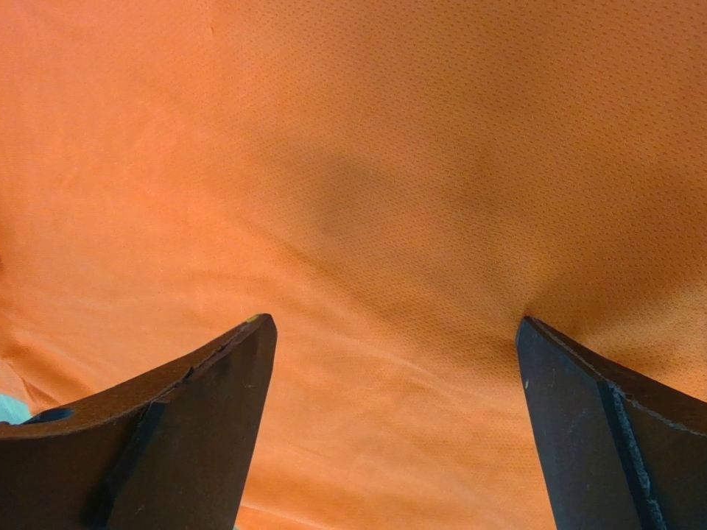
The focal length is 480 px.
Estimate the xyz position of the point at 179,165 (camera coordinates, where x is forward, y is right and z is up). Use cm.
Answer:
(18.8, -6.5, 3.8)

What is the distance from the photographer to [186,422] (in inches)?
3.56

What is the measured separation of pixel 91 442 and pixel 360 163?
0.103 meters

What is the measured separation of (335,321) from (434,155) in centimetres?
7.6

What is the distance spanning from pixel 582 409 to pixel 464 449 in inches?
3.61

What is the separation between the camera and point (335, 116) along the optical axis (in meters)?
0.141

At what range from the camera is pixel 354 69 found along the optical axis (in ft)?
0.430

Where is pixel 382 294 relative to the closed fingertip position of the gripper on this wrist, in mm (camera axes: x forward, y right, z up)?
(13, -4, 10)

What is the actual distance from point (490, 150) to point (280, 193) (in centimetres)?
7.4

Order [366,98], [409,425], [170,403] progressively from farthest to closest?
[409,425] → [366,98] → [170,403]

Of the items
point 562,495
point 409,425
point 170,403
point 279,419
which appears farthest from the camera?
point 279,419

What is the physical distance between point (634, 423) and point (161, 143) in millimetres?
179

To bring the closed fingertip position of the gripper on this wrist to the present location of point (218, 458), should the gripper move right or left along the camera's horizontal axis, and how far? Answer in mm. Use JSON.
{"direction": "left", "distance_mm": 43}

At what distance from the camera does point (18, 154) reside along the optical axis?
0.814 feet

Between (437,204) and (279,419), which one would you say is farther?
(279,419)

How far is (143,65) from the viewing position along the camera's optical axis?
172 mm

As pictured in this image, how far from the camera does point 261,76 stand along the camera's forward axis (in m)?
0.148

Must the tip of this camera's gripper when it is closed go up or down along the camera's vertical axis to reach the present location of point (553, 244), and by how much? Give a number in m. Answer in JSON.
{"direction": "up", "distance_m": 0.026}

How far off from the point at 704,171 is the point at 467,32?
0.063 m

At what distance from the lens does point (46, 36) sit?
190mm

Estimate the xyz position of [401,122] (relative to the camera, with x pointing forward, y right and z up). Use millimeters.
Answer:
(131, 14, 39)

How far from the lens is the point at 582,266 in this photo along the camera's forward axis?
4.95 inches

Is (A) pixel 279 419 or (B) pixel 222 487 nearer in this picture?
(B) pixel 222 487

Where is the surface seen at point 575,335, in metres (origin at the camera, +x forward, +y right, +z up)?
(0.138, 0.067, -0.021)

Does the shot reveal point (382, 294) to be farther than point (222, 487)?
Yes

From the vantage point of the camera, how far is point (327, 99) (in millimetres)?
140

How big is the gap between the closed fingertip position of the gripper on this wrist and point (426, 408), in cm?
4.6
